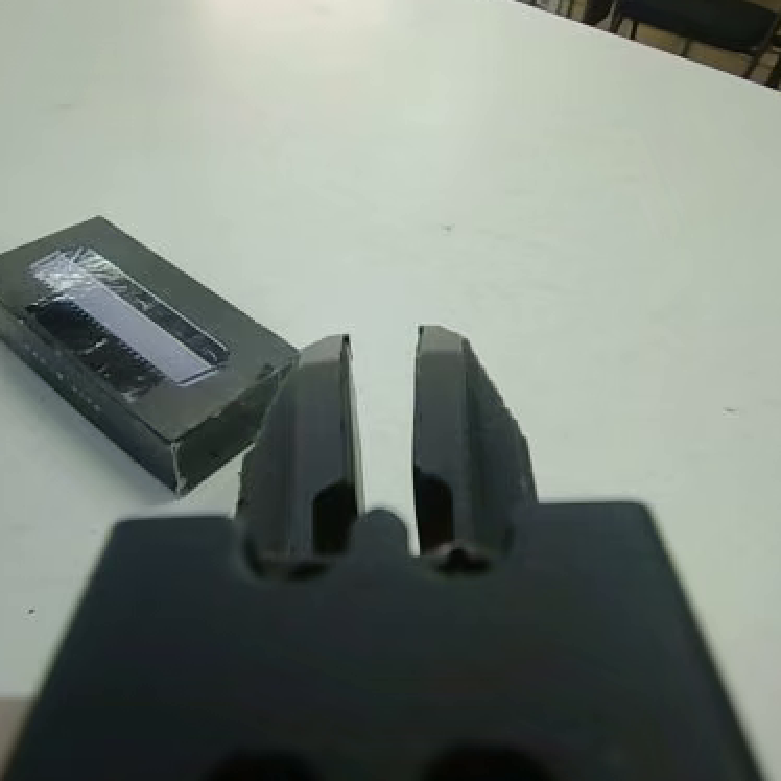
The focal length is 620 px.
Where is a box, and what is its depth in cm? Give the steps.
Location: (147, 349)
Edges: (69, 401), (178, 272)
Size in pixels = √((178 - 69)² + (401 - 272)²) = 169 px
Physical size ≈ 5.9 cm
Distance = focal length × physical size / size in pixels = 620 × 5.9 / 169 = 21.6 cm
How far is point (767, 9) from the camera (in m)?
2.041
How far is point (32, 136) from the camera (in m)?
0.339
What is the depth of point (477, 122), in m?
0.410
